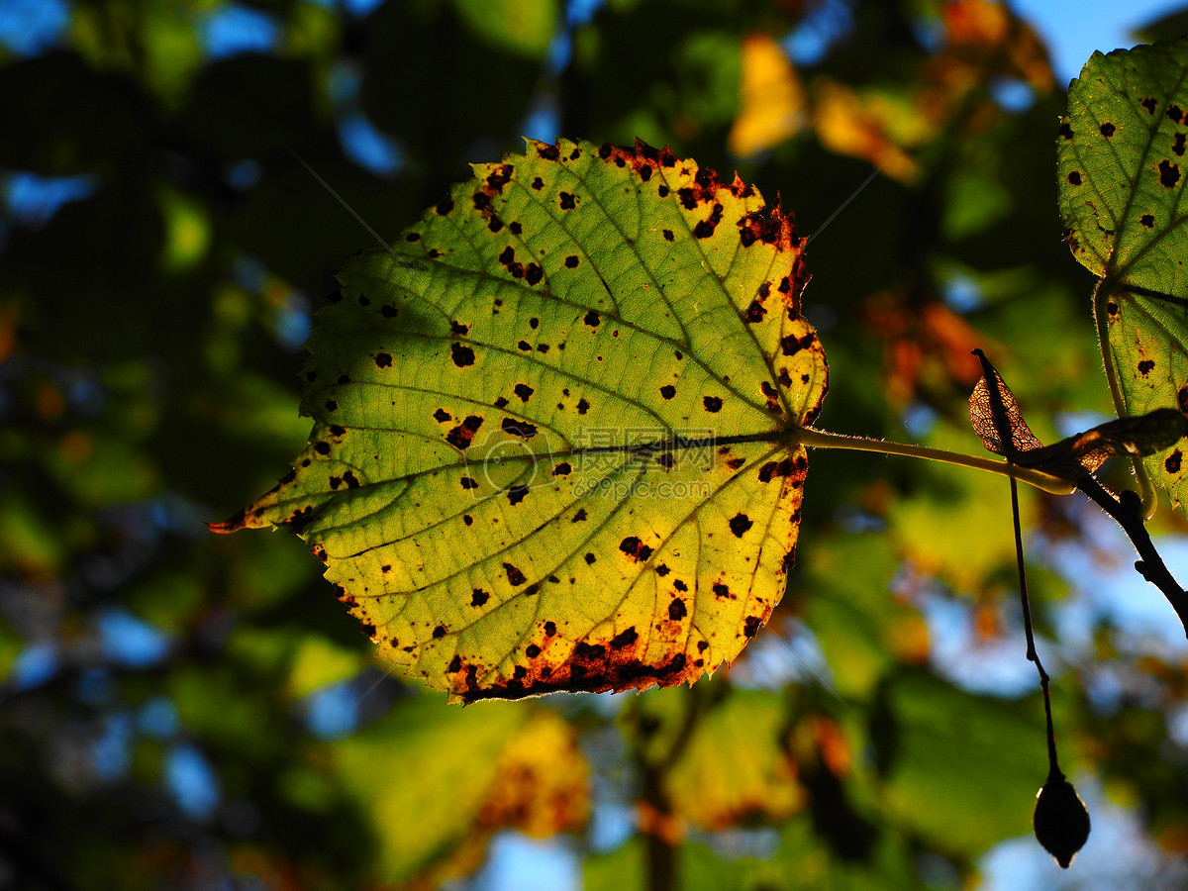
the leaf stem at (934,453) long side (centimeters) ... 3.0
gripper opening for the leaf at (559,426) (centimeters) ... 6.2
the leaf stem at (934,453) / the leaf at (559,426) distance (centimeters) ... 4.2
